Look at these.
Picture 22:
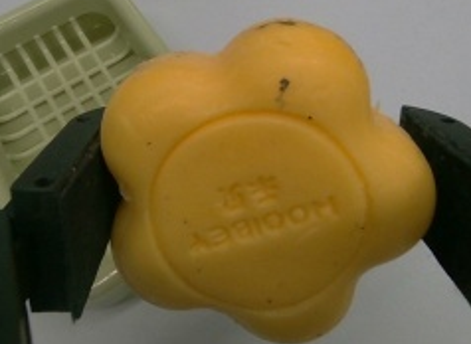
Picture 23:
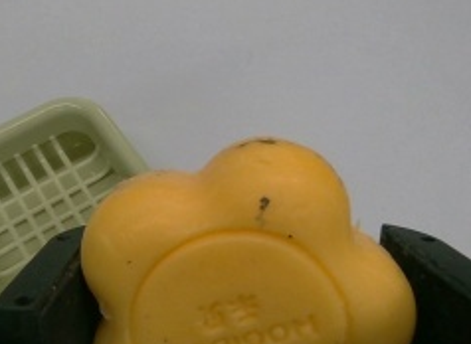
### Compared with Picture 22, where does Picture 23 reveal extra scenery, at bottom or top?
top

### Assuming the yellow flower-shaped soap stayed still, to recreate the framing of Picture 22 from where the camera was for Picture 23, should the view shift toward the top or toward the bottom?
toward the bottom

